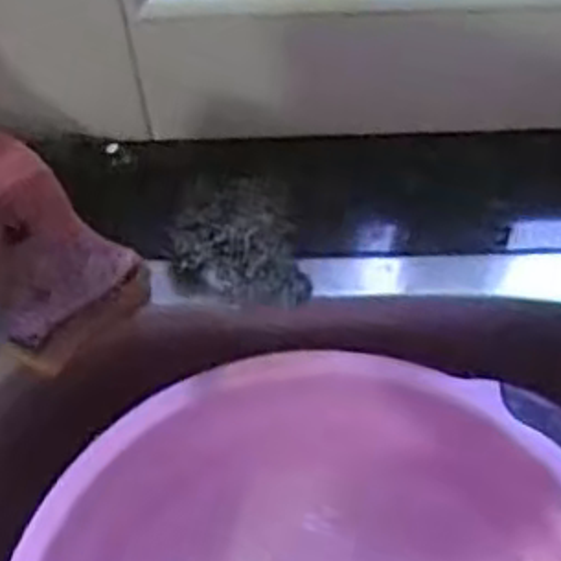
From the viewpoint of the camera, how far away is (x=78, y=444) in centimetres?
54.3

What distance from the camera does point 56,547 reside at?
1.732 feet

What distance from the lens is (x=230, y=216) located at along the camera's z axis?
1.790 ft

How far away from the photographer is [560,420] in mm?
541

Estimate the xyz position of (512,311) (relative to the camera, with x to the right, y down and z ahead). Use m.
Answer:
(0.123, 0.017, 0.561)

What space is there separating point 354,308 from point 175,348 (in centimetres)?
9.9

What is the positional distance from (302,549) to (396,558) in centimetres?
5.8

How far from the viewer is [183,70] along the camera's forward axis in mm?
519

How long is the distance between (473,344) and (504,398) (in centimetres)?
4.0

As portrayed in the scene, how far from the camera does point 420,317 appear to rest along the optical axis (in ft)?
1.871

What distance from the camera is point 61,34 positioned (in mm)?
522

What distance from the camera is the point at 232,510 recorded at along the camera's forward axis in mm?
625

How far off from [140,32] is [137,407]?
0.631 ft

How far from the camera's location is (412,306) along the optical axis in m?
0.567

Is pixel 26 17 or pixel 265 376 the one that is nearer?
pixel 26 17

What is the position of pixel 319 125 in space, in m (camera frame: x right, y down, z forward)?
(0.020, -0.082, 0.565)

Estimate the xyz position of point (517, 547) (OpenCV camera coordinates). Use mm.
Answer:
(127, 144, 559)

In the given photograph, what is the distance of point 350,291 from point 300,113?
0.098 meters

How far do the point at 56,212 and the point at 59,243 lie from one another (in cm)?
1.8
